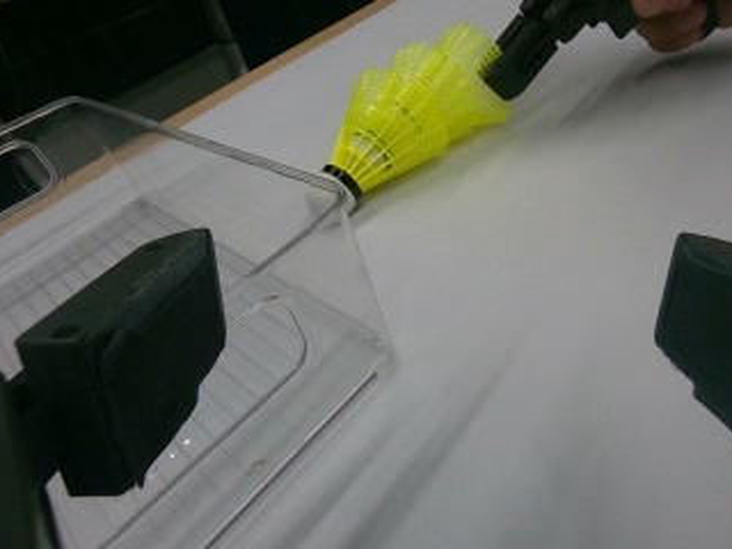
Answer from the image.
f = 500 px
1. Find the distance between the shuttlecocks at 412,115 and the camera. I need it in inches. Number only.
10.6
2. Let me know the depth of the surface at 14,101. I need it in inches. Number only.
57.9
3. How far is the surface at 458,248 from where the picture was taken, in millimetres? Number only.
238
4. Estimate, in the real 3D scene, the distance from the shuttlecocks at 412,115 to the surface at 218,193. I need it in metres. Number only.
0.111
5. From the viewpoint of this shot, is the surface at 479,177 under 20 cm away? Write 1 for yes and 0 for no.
0
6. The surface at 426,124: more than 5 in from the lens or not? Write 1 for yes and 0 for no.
1
